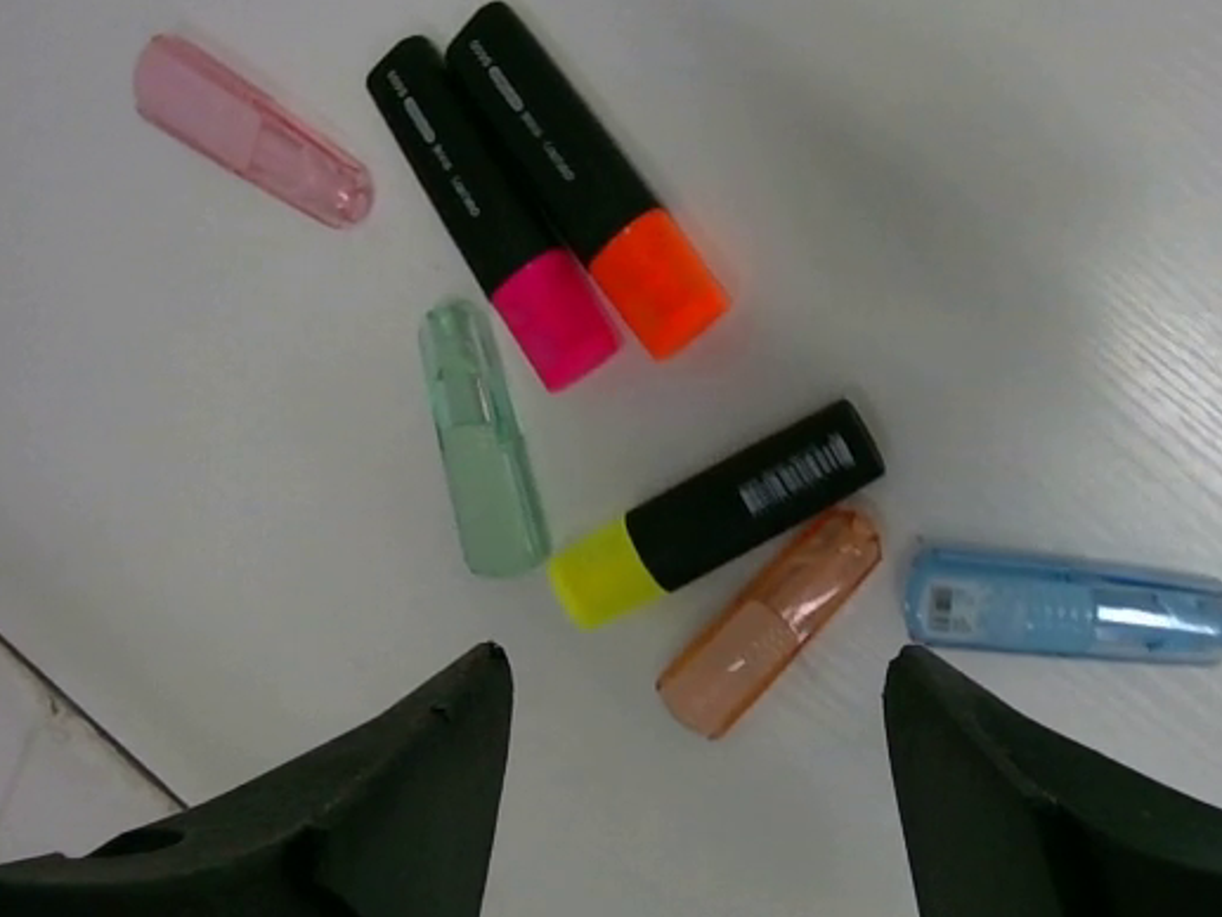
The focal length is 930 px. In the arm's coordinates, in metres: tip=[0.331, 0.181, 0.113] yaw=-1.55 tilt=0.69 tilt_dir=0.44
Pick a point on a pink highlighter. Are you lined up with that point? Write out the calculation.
Pink highlighter: pixel (190, 95)
Where the gripper would land if it went straight down: (836, 515)
Offset right in the picture: about -0.200 m
Offset up in the picture: about 0.121 m
Picture right, in the arm's axes = (cos(yaw), sin(yaw)) = (cos(-1.55), sin(-1.55)) = (0.021, -1.000)
Picture up, in the arm's axes = (-sin(yaw), cos(yaw)) = (1.000, 0.021)
Move = offset right * picture right + offset up * picture up = -0.200 * (0.021, -1.000) + 0.121 * (1.000, 0.021) = (0.117, 0.203) m
Goal = tip + move = (0.331, 0.181) + (0.117, 0.203) = (0.448, 0.384) m
Length of the move = sqrt(0.117^2 + 0.203^2) = 0.234 m
Lined up (within 0.02 m)? 0.234 >= 0.02, so no
